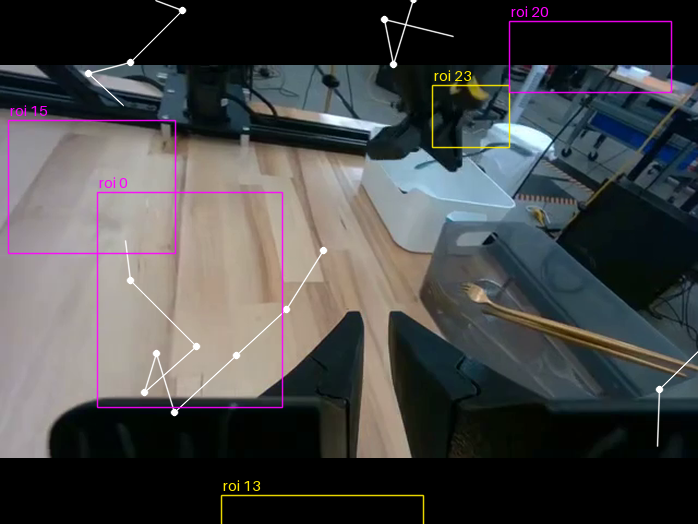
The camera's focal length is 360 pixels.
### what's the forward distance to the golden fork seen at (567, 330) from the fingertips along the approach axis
170 millimetres

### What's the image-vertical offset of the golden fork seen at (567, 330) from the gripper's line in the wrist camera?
down 107 millimetres

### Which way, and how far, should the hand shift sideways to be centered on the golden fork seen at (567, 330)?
right 182 millimetres

